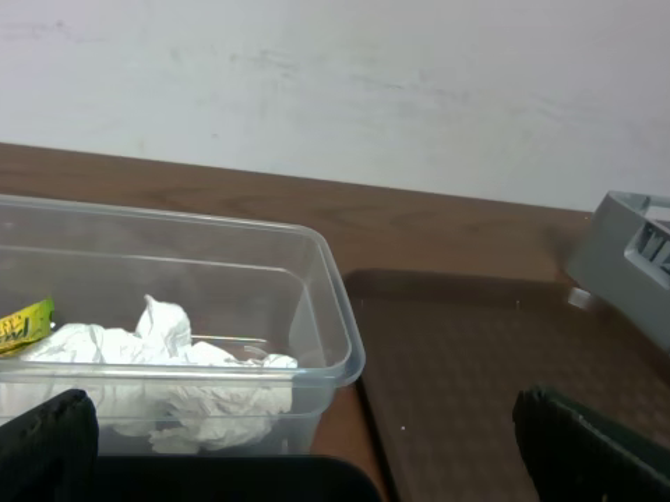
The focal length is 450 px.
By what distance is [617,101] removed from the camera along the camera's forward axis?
664 mm

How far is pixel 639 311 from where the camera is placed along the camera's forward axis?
45.3 cm

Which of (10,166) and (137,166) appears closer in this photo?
(10,166)

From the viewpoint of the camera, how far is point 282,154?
597 millimetres

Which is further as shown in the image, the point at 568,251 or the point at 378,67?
the point at 568,251

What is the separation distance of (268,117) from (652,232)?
1.427 ft

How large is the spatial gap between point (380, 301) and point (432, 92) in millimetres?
322

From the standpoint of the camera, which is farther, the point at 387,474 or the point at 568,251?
the point at 568,251

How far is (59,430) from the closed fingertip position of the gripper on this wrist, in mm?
46

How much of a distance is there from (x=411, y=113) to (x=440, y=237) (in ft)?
0.572

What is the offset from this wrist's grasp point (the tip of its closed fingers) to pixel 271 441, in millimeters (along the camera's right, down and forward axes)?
(-25, 64, 135)

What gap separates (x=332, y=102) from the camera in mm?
577

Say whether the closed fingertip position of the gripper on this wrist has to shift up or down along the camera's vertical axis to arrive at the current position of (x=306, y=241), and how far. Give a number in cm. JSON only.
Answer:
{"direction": "up", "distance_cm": 4.0}

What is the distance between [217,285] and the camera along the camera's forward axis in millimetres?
307

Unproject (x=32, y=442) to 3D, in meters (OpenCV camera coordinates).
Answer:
(-0.051, 0.032, 0.072)

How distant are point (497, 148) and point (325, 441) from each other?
52.1 centimetres

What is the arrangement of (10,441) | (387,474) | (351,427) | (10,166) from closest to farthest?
(10,441) < (387,474) < (351,427) < (10,166)

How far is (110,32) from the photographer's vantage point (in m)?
0.482

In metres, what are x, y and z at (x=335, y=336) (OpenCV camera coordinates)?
(0.000, 0.044, 0.232)

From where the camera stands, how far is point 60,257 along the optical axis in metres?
0.273

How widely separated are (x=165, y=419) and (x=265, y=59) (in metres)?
0.452

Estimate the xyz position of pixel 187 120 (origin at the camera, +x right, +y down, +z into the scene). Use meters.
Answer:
(-0.182, -0.161, 0.548)

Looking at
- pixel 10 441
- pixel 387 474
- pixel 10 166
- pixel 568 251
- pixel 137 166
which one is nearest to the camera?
pixel 10 441

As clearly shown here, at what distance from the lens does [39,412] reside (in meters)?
0.076

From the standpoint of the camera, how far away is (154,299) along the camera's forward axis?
0.991ft

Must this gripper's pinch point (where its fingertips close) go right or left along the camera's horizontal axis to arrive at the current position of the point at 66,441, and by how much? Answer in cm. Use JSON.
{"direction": "left", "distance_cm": 4.3}

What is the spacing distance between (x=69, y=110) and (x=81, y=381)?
17.92 inches
